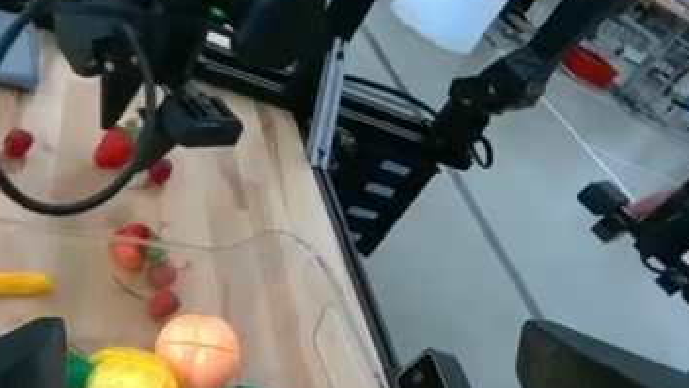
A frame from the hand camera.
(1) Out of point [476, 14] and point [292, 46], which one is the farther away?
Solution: Point [476, 14]
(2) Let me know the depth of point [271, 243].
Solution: 56.9 centimeters
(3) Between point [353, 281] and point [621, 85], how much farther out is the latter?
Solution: 464.3 centimeters
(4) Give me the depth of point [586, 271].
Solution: 301.2 centimeters
